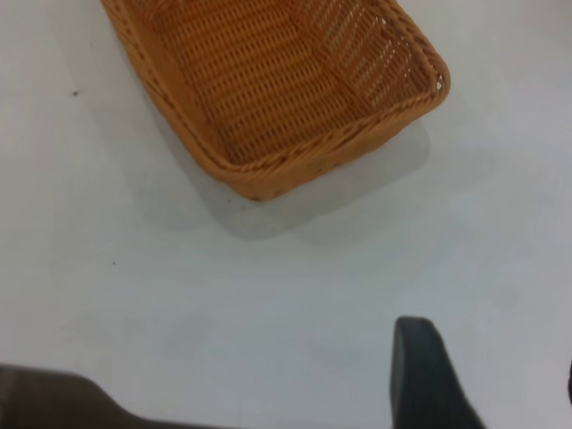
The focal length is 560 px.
(1) Need the closer of the spot at (513, 306) and the spot at (445, 405) to the camera. Answer in a sentence.
Solution: The spot at (445, 405) is in front.
(2) how far the spot at (513, 306) from the spot at (394, 177)
Tell me briefly.
Solution: About 13.9 centimeters, straight-line.
(3) What's the straight distance from the spot at (569, 150) over to the spot at (445, 405)? Answer in a sentence.
Solution: They're about 47.5 centimeters apart.
(4) does the spot at (250, 279) exceed 20 centimeters in distance from the camera
Write 1 for yes and 0 for no.
Solution: 1
(5) What's the distance to the spot at (569, 150) from the camera position? Tell me briefly.
Solution: Roughly 49.9 centimeters.
(6) Depth of the spot at (485, 243) from the viewer? Tell me briefly.
Solution: Somewhere near 45.6 centimeters.
(7) I'd like to know the distance between the spot at (485, 243) and the spot at (48, 254). Tell me briefly.
Solution: Roughly 34.8 centimeters.
